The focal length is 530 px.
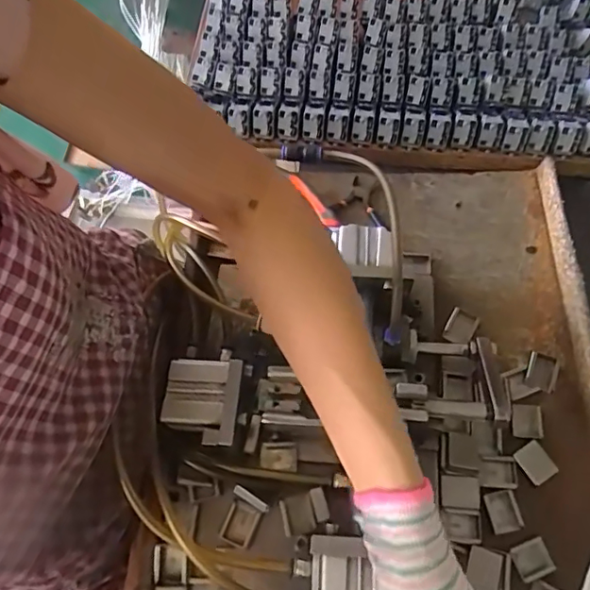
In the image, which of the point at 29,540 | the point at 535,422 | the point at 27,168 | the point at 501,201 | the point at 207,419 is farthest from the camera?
the point at 501,201

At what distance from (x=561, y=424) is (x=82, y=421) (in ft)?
1.333

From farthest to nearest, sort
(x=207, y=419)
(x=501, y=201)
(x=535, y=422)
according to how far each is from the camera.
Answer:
(x=501, y=201), (x=535, y=422), (x=207, y=419)

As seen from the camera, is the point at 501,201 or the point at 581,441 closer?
the point at 581,441

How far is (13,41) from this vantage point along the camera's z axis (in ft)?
0.726

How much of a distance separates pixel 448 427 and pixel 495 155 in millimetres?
318

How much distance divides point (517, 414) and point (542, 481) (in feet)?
0.200

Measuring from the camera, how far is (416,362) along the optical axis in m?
0.470

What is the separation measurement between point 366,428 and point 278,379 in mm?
156

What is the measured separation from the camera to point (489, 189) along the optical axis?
0.609 metres

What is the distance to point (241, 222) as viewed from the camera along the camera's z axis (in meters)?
0.330

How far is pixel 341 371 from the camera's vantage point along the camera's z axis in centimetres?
30.2

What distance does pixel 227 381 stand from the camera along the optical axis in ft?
1.446

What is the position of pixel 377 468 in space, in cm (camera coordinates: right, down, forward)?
(4.6, 9.7, 29.3)

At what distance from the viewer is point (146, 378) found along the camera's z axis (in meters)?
0.443

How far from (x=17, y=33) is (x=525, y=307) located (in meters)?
0.477

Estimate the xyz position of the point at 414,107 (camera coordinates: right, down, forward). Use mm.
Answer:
(139, -217, 602)

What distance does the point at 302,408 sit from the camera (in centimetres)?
43.4

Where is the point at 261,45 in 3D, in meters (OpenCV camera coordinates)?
(-0.040, -0.302, 0.640)

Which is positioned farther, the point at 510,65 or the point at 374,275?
the point at 510,65

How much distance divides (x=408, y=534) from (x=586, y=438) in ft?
0.905

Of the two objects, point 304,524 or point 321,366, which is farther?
point 304,524

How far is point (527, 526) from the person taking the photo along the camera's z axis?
43.9 centimetres
